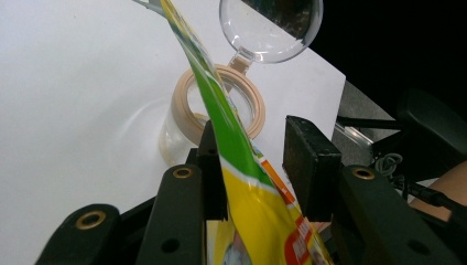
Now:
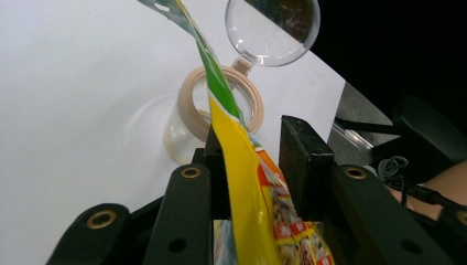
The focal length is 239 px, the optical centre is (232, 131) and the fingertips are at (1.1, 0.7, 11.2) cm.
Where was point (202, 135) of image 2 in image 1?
[197, 139]
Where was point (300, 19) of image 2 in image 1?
[300, 11]
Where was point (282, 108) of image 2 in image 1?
[283, 108]
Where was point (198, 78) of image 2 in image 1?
[192, 80]
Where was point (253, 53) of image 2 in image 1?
[251, 50]
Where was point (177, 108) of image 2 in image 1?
[172, 113]
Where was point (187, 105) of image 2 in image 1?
[182, 108]
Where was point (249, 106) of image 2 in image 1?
[249, 107]
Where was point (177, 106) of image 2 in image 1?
[172, 110]
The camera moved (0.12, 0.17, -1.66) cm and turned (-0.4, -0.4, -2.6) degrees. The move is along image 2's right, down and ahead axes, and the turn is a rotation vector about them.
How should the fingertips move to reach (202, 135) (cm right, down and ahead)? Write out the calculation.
Match in image 1: (197, 139)
Lens distortion: small
Without the rotation = (197, 139) rotated by (0.4, 0.4, 2.6) degrees = (198, 136)
Shift in x = 198 − 202 = -4 px, too small to triangulate
Estimated depth ≈ 19.8 cm
Right of the camera = (x − centre x) × depth / focal length = (202 − 232) × 19.8 / 239 = -2.5 cm
Down from the camera = (y − centre y) × depth / focal length = (135 − 131) × 19.8 / 239 = 0.3 cm
Offset = (right, down, depth) − fingertips = (-2.5, 0.3, 19.8) − (1.1, 0.7, 11.2) = (-3.6, -0.4, 8.6) cm
If I closed now, would that point be between the fingertips? no
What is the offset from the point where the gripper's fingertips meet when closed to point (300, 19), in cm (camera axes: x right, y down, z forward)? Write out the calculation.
Match in image 1: (300, 11)
Lens distortion: small
Without the rotation = (300, 11) rotated by (0.4, 0.4, 2.6) degrees = (307, 12)
Shift in x = 307 − 300 = 7 px, too small to triangulate
Estimated depth ≈ 19.4 cm
Right of the camera = (x − centre x) × depth / focal length = (300 − 232) × 19.4 / 239 = 5.5 cm
Down from the camera = (y − centre y) × depth / focal length = (19 − 131) × 19.4 / 239 = -9.1 cm
Offset = (right, down, depth) − fingertips = (5.5, -9.1, 19.4) − (1.1, 0.7, 11.2) = (4.4, -9.8, 8.2) cm
If I closed now, would that point be between the fingertips? no
